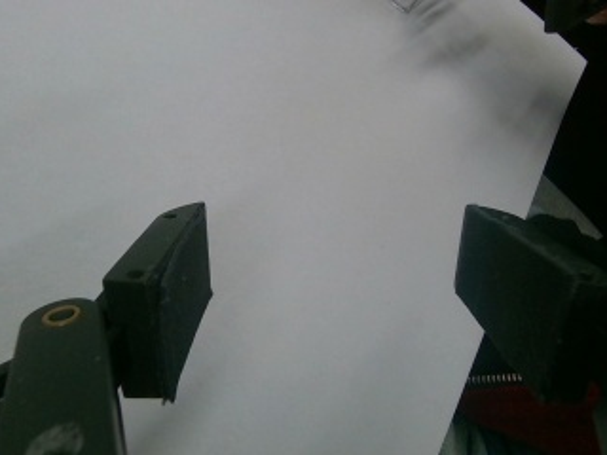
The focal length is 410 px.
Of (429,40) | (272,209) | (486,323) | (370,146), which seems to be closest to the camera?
(486,323)

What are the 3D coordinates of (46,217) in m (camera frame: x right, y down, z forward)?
(-0.094, -0.004, 0.146)

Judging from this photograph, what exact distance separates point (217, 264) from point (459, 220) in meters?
0.15

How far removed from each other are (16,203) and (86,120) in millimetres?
47

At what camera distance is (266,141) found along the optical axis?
0.21m

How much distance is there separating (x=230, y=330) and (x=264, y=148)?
0.309 ft

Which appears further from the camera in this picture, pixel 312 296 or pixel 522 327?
pixel 312 296

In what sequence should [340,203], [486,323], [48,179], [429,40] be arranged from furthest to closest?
[429,40]
[340,203]
[48,179]
[486,323]

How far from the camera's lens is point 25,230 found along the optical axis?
0.14 m

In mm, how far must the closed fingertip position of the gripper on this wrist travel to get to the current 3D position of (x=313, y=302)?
70

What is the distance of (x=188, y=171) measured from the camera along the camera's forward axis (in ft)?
0.60

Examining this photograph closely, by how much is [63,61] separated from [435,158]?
213 millimetres

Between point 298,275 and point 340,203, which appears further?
point 340,203

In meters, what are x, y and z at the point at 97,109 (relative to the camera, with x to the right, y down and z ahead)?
(-0.090, -0.052, 0.176)

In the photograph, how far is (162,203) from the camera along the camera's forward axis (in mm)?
169

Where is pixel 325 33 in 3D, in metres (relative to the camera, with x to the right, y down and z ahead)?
(0.015, -0.132, 0.279)

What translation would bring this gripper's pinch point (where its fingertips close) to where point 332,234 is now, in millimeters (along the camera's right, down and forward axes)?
(7, -3, 87)

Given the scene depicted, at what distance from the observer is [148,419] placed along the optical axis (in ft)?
0.43

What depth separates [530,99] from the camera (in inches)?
14.42

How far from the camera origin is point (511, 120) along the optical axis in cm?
33.3

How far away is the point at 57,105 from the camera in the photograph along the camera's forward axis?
0.554 feet

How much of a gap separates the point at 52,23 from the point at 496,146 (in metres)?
0.29

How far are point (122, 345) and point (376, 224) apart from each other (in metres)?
0.16

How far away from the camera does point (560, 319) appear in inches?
2.92

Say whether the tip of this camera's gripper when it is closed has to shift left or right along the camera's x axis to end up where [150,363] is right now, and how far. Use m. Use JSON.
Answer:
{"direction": "left", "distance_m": 0.034}

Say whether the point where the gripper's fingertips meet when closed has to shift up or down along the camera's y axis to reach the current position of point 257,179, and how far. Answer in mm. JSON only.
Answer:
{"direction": "up", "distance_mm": 30}
